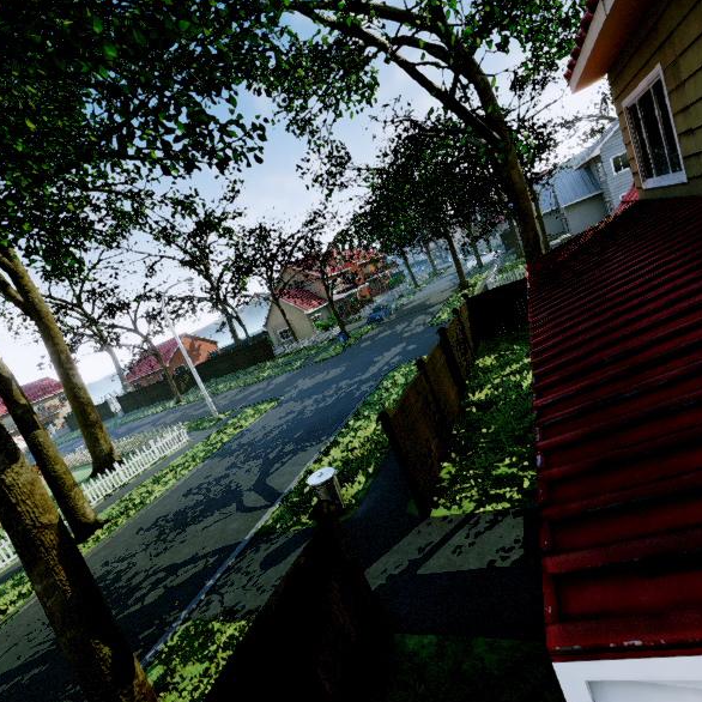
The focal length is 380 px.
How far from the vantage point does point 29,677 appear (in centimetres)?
763

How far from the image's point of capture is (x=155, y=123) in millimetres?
5368

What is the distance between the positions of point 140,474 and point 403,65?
19.8 metres

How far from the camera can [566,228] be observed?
133 feet

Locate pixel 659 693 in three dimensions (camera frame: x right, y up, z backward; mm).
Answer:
(767, -851, -940)

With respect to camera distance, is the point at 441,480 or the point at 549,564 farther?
the point at 441,480

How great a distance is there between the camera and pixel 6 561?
549 inches

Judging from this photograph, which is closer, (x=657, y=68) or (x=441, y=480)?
(x=657, y=68)

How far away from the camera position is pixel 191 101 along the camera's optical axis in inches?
209

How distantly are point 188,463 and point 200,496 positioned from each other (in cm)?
484

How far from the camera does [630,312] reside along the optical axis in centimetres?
267

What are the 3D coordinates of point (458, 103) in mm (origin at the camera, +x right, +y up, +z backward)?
(3322, 7625, -11961)

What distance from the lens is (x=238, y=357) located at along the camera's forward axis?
4387 cm

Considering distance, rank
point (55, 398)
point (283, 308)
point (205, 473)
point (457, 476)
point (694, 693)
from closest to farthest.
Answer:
point (694, 693)
point (457, 476)
point (205, 473)
point (283, 308)
point (55, 398)

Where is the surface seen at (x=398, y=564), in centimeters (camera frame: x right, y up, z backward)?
(80, -361, -641)

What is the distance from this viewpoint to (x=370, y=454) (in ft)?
35.5

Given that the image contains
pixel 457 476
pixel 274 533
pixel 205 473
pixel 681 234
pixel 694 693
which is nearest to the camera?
pixel 694 693

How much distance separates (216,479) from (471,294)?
78.8 ft

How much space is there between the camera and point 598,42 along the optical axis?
487 centimetres

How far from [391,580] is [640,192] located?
25.6 feet

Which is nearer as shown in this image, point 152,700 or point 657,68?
point 657,68

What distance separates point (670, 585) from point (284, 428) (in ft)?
54.2

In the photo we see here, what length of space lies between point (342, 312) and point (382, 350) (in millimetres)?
26840
